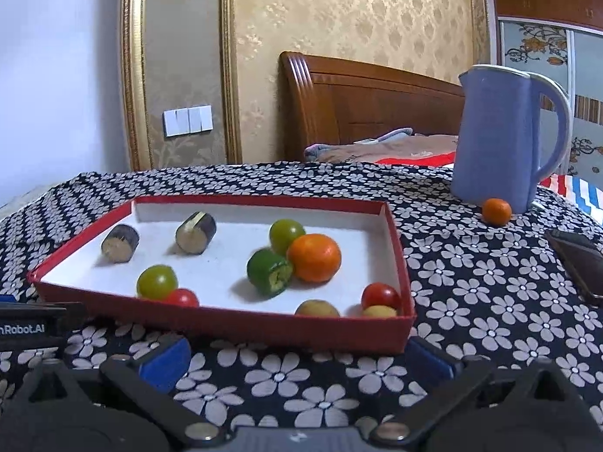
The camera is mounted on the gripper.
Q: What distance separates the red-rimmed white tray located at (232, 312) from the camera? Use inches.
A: 7.6
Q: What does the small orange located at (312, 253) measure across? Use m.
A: 0.044
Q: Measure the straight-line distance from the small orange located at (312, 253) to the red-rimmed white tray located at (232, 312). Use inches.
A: 3.6
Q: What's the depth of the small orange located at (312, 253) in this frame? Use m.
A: 0.257
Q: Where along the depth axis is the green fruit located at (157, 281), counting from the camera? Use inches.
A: 9.1
